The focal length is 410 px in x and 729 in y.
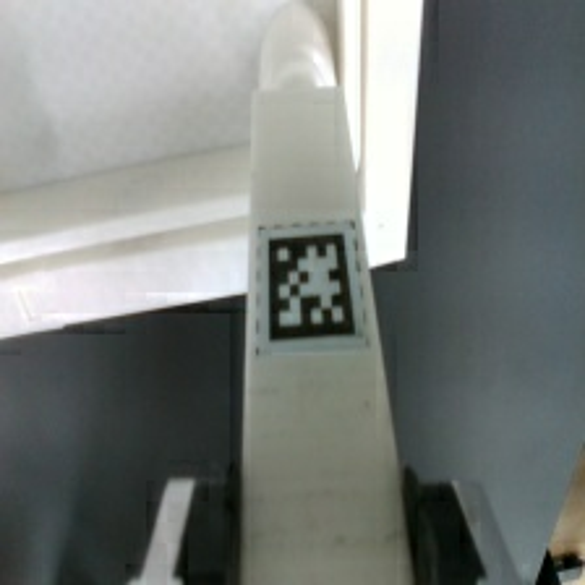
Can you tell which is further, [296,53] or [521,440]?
[521,440]

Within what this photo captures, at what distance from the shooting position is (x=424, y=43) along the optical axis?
18.9cm

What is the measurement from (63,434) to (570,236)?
325 millimetres

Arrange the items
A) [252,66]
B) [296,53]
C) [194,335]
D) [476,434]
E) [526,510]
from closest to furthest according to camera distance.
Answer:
[296,53]
[252,66]
[194,335]
[476,434]
[526,510]

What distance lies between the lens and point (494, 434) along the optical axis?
298 millimetres

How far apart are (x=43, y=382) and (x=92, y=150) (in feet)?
0.370

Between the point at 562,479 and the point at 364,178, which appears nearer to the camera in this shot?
the point at 364,178

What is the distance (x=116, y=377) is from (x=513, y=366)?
0.257 meters

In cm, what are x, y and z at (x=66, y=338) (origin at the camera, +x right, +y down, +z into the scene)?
(-13.8, 1.7, 24.9)

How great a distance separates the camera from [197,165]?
0.657ft

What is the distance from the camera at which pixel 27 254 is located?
192mm

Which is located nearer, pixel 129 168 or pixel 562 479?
pixel 129 168

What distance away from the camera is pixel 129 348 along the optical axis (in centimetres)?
25.4

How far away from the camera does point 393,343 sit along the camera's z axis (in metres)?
0.260

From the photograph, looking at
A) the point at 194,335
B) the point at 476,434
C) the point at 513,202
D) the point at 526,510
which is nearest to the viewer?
the point at 513,202

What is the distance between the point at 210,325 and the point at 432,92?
14.3 centimetres

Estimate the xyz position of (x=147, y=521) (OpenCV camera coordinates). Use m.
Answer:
(-0.116, 0.102, 0.323)

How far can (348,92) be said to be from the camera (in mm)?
169

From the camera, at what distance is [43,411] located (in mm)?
272

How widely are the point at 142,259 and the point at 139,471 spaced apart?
140 mm

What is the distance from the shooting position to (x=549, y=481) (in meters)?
0.323

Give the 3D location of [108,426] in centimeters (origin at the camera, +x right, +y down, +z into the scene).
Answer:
(-12.7, 5.3, 28.0)

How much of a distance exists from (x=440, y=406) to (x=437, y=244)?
8.1 cm
